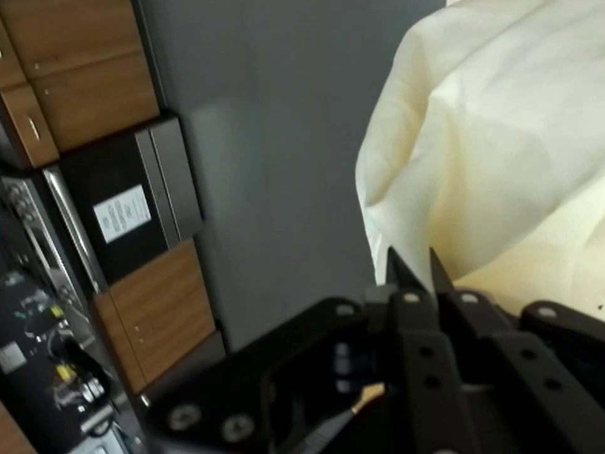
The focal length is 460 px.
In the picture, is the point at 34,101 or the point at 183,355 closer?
the point at 34,101

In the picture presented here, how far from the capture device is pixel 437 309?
123 mm

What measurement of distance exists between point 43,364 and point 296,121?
8.452ft

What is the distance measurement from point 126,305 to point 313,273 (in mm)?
1285

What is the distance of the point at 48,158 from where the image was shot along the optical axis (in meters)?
2.279

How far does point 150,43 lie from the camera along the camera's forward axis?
258.5 centimetres

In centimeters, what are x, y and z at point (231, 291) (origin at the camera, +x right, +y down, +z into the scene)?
(-53.7, 48.9, 356.9)

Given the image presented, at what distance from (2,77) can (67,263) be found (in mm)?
943

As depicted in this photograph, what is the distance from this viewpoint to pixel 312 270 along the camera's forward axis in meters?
2.730

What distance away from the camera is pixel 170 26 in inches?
95.64

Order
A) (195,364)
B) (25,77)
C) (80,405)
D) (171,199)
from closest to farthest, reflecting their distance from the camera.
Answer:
1. (25,77)
2. (171,199)
3. (80,405)
4. (195,364)

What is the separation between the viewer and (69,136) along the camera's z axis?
2.334 m

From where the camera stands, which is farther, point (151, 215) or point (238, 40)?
point (151, 215)

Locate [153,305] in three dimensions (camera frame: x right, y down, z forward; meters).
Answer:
(-1.034, 0.548, 3.299)

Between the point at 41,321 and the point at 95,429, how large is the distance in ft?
3.553

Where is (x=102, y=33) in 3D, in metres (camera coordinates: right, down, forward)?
(-0.968, -0.940, 2.317)

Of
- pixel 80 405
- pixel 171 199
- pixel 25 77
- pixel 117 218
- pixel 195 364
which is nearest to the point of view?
pixel 25 77

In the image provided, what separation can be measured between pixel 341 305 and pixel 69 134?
2532 millimetres

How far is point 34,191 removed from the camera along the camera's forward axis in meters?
2.224

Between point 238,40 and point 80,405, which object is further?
point 80,405

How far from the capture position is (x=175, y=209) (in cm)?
301.2

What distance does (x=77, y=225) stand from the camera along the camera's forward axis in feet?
8.048

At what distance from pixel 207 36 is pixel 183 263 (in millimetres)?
1676
